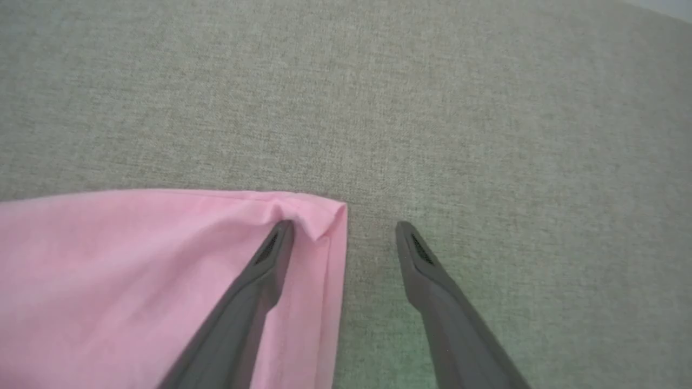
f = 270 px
What's the z-distance of the point at [440, 229] from the camera, in centimeters? Use a full sentence. -> The z-distance from the camera to the point at [440, 229] is 11.5 cm.
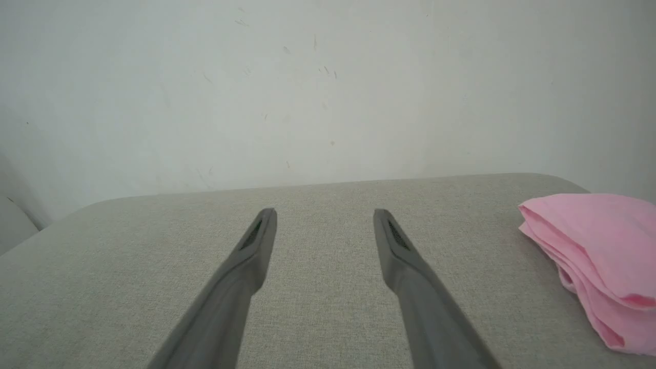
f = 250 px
What's the z-distance of the point at [310, 260] from the camera, in centimeters? Use a full sentence. -> The z-distance from the camera to the point at [310, 260] is 29.2 cm.
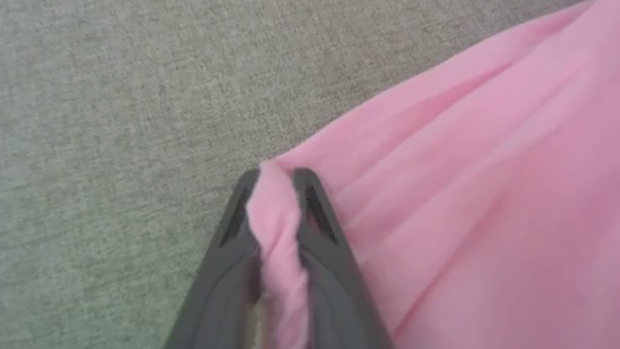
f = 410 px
What's the z-distance of the point at [209, 10] from the camera, in centimeters? Use a full sentence. -> The z-distance from the camera to the point at [209, 10] is 12.0 cm.
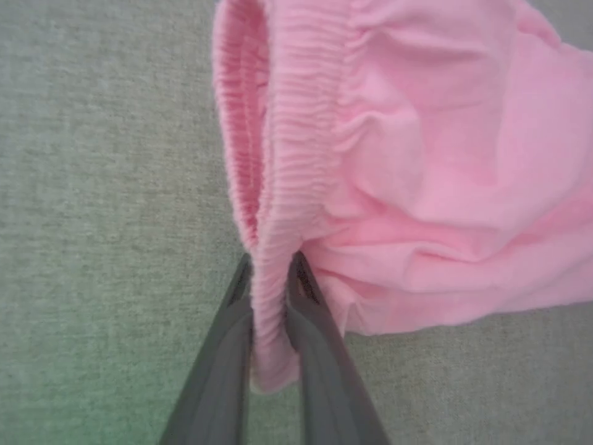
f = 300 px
What's the z-distance of the point at [48, 93] from the camera, in centimeters? Use a full sentence. -> The z-distance from the camera to the point at [48, 93] is 8.6 cm.
